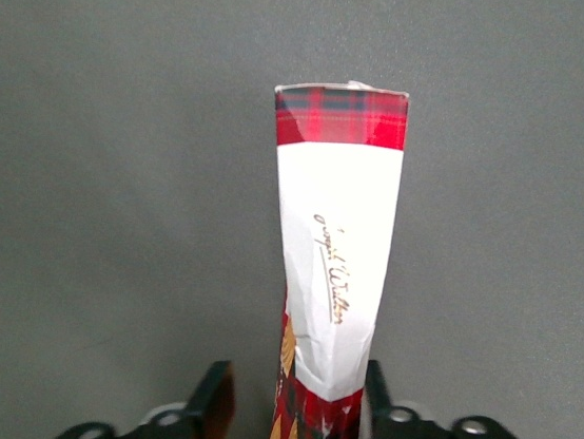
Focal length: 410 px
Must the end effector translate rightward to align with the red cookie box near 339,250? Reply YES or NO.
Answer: YES
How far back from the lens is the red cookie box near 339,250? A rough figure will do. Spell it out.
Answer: eleven centimetres
